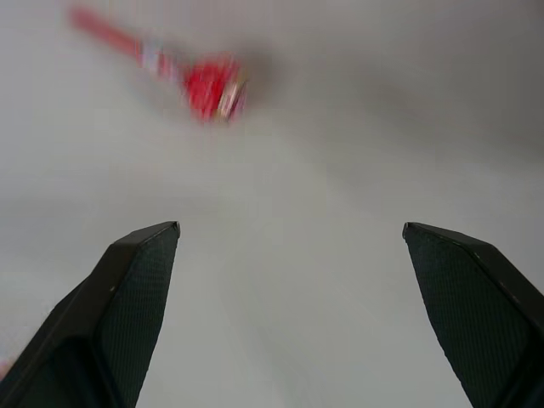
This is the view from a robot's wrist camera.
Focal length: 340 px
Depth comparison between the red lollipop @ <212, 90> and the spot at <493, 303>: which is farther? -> the red lollipop @ <212, 90>
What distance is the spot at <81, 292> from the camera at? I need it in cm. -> approx. 6.2 centimetres
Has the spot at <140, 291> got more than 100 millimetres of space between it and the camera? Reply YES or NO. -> NO
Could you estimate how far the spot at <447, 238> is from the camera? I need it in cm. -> approx. 8.1 centimetres
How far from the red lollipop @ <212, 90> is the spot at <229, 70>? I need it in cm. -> approx. 1.3 centimetres
